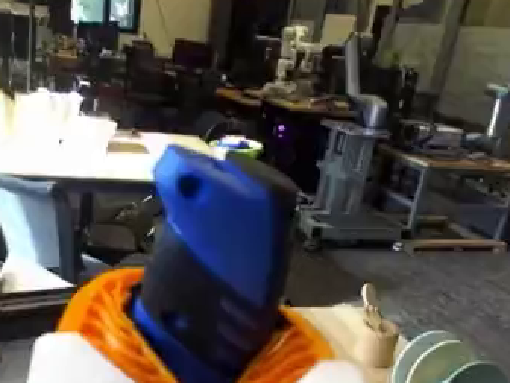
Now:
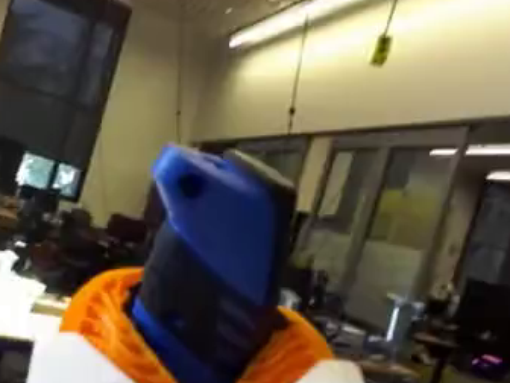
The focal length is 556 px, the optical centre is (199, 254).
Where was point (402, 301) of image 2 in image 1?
[505, 92]
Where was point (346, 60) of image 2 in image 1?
out of view
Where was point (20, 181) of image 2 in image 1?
[75, 20]
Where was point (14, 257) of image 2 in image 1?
[81, 99]
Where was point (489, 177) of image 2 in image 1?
out of view
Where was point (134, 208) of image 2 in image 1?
[197, 31]
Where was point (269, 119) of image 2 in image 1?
out of view
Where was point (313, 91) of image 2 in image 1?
out of view
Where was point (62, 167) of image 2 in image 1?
out of view
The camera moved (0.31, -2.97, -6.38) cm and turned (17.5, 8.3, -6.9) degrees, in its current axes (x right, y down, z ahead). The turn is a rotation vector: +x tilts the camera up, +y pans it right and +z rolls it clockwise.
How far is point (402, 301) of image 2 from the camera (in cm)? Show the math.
In image 1: (505, 92)
Lens distortion: small
With the camera's turn undone = (505, 92) rotated by (-17.5, -8.3, 6.9) degrees = (405, 300)
Disparity in x = 405 − 402 = 3 px, too small to triangulate
Depth by eye ≈ 504.0 cm
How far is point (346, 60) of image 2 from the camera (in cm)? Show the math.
In image 1: out of view, so can't triangulate
Depth by eye ≈ 551.1 cm
